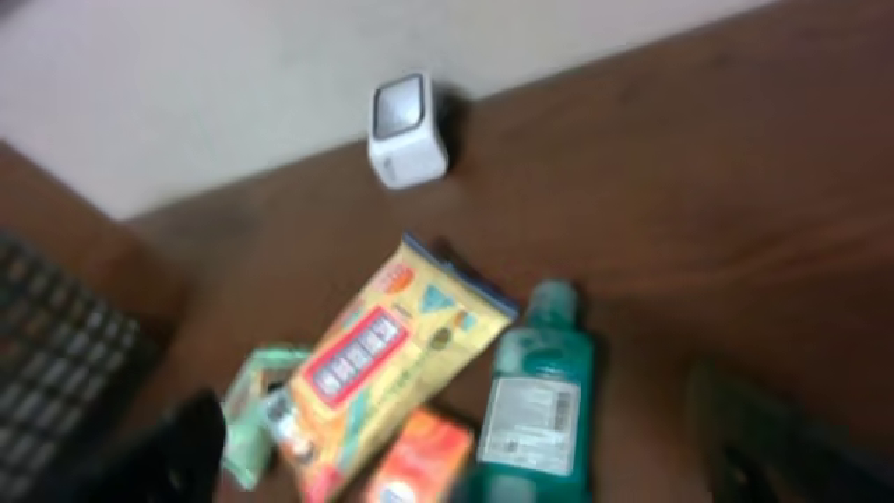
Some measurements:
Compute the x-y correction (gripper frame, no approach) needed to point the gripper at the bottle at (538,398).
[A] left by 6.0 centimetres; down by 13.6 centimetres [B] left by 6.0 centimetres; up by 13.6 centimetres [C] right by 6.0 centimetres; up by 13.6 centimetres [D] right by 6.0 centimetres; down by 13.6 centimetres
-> D
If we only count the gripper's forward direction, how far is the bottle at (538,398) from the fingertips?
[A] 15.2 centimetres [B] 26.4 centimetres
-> A
